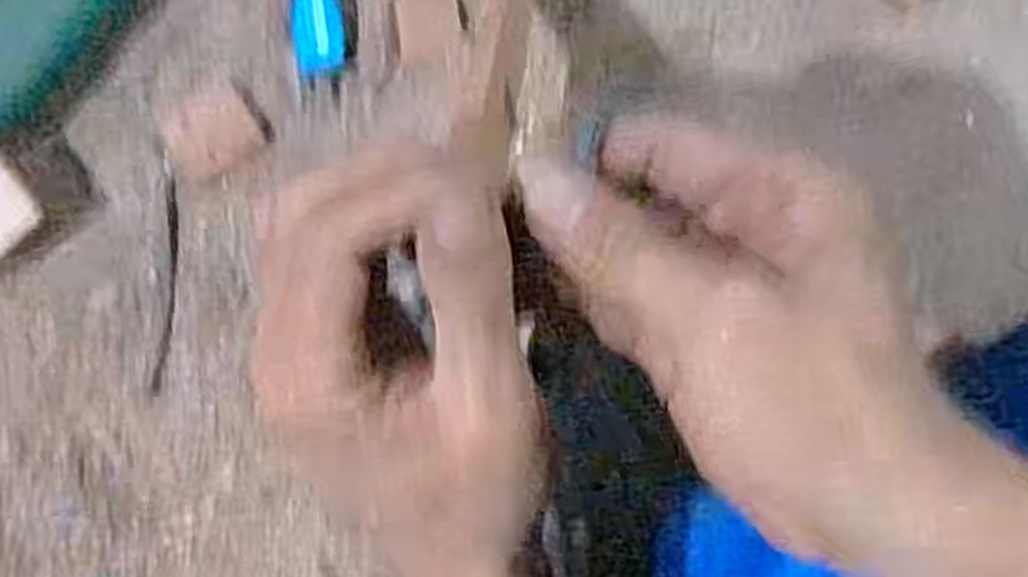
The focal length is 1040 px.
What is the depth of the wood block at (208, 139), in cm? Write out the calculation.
Edge pixels: (168, 164), (261, 112)
True size ≈ 4.8 cm
Size in the image = √((261 − 168)² + (164 − 112)²) = 107 px
Distance = focal length × true size / size in the image = 1040 × 4.8 / 107 = 46.7 cm
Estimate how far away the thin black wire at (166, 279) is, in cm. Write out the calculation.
Edge pixels: (173, 167), (157, 397)
True size ≈ 10.6 cm
Size in the image = √((173 − 157)² + (397 − 167)²) = 231 px
Distance = focal length × true size / size in the image = 1040 × 10.6 / 231 = 47.7 cm
